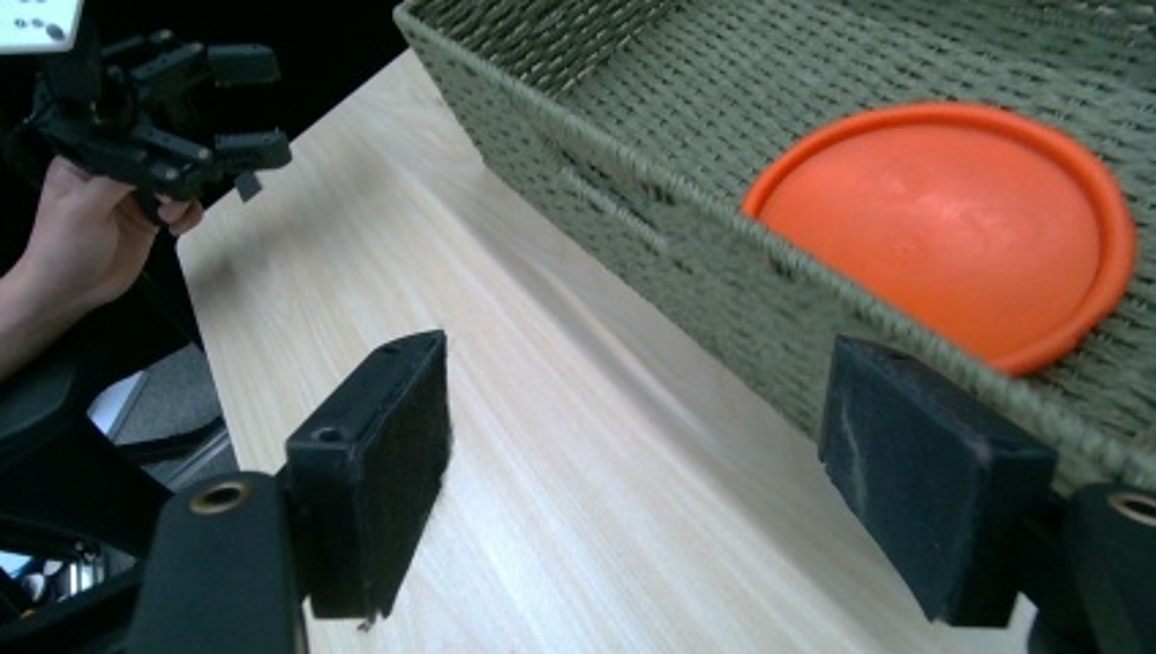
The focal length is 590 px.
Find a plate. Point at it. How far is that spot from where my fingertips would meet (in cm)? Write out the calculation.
Where the fingertips would meet: at (623, 372), depth ≈ 11.2 cm
Plate: at (955, 205), depth ≈ 25.6 cm
Forward = object depth − fingertip depth = 25.6 − 11.2 = 14.4 cm
Right of the fingertips ≈ 15.7 cm
Down from the fingertips ≈ -6.2 cm
Total distance = √(forward² + right² + down²) = √(14.4² + 15.7² + (-6.2)²) = 22.2 cm
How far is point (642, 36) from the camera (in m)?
0.428
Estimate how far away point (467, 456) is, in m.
0.311
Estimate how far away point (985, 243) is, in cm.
24.5
